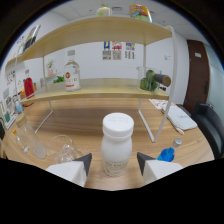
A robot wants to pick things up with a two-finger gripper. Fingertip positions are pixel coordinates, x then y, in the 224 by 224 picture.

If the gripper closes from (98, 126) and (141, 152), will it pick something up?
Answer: Yes

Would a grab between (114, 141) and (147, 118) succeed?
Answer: No

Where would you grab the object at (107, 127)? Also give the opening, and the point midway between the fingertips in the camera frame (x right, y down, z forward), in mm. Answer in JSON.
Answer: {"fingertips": [[95, 138], [138, 141]], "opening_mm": 60, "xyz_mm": [7, 38, 114]}

